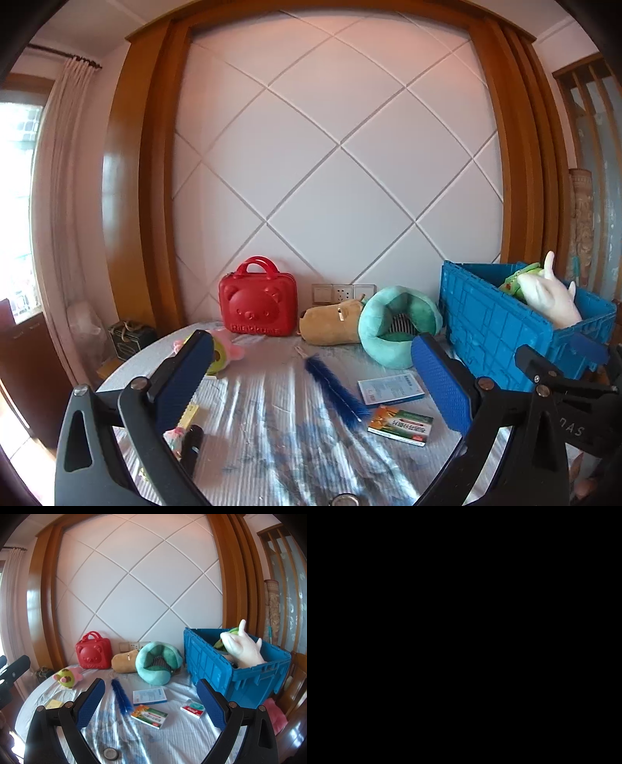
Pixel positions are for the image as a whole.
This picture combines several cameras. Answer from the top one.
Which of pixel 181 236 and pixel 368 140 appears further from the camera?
pixel 181 236

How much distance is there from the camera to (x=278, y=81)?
814mm

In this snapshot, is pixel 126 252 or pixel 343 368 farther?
pixel 126 252

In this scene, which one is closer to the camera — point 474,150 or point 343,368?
point 343,368

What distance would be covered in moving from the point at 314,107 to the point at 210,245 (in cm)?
73.9

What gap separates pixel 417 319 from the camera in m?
0.708

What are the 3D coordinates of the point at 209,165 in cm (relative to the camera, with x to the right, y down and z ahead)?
(-44.2, -42.3, 91.4)

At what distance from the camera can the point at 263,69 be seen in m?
0.801

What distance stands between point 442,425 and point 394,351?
273 mm

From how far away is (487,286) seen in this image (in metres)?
0.499

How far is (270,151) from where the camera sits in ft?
2.908

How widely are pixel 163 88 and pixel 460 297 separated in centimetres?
150.2

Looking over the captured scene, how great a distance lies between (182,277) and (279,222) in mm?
545

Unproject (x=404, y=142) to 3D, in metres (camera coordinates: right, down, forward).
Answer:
(0.382, -0.491, 0.832)

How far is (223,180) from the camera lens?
923mm

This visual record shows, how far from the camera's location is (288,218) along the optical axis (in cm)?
93.7

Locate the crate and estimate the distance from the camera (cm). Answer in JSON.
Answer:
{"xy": [505, 331], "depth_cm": 38.3}

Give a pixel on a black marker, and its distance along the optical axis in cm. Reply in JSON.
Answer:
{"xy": [192, 444], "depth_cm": 35.7}

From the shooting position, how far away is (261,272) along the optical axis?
95.3 centimetres
